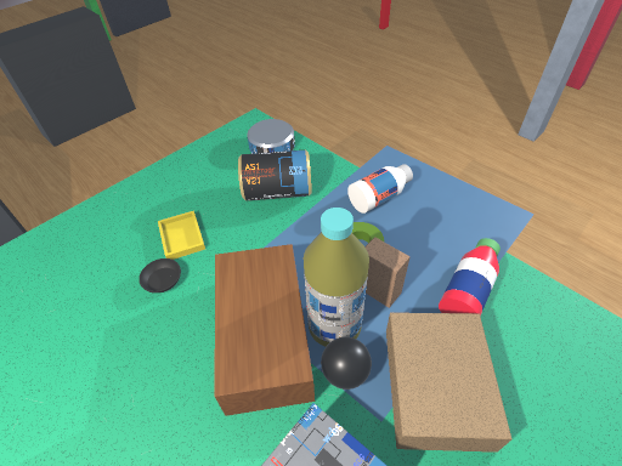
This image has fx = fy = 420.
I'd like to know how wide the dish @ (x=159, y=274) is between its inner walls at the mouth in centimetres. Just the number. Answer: 5.4
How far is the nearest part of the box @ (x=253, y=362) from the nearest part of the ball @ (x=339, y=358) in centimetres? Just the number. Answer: 1.2
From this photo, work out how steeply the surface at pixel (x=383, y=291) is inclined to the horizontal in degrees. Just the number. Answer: 90
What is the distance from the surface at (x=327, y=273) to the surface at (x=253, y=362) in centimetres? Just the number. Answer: 12.8
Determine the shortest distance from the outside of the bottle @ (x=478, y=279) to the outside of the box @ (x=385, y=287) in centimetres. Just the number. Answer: 5.0
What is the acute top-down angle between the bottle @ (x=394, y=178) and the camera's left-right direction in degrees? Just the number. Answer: 35
